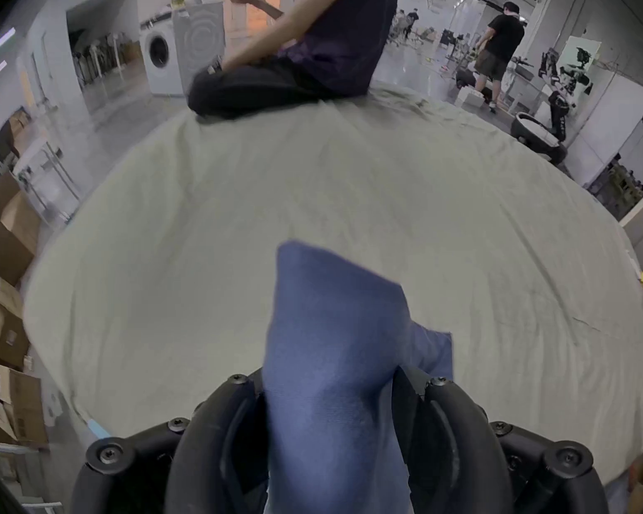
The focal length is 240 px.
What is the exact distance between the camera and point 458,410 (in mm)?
60

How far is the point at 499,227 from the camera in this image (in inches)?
14.56

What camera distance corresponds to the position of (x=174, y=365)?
20.8 centimetres

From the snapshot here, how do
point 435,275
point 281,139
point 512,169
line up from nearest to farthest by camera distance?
point 435,275
point 281,139
point 512,169

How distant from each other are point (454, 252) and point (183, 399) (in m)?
0.405

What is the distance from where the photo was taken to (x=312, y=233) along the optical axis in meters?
0.319

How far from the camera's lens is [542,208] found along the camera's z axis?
1.450 ft

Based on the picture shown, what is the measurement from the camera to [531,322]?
0.268 metres

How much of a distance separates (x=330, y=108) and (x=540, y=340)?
2.209ft

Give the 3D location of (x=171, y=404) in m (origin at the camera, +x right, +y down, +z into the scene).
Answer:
(-0.162, 0.152, 0.185)

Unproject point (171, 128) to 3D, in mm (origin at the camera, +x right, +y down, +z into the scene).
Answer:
(-369, -312, 446)

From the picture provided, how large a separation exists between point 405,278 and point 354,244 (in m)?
0.082

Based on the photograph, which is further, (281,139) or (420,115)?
(420,115)

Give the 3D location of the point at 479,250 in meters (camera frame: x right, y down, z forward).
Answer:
(0.260, -0.013, 0.332)

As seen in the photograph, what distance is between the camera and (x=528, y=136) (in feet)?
5.296

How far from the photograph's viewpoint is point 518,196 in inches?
17.47

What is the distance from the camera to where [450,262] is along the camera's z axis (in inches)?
12.35

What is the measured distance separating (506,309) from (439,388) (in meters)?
0.310

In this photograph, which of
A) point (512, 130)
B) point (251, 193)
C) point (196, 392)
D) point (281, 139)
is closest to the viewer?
point (196, 392)

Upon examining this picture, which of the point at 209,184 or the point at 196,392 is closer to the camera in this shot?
the point at 196,392

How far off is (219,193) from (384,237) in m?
0.263

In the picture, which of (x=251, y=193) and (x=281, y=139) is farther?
(x=281, y=139)

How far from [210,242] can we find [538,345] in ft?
1.687
